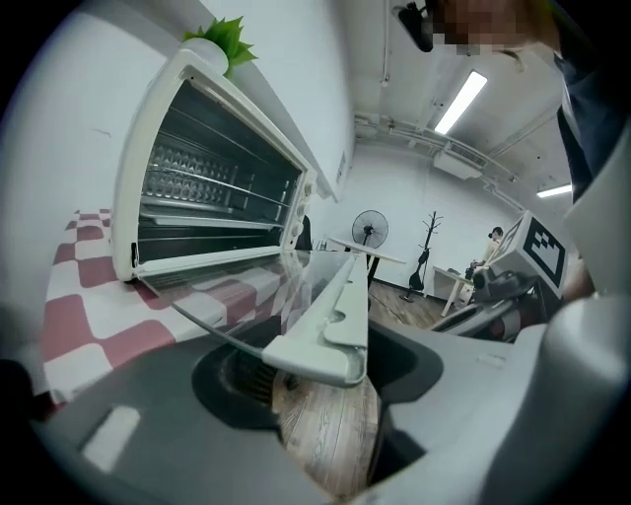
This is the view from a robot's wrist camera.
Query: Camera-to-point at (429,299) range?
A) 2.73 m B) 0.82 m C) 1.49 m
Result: A
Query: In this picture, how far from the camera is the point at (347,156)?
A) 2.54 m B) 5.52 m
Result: A
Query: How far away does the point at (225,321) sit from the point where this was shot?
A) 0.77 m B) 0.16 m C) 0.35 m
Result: B
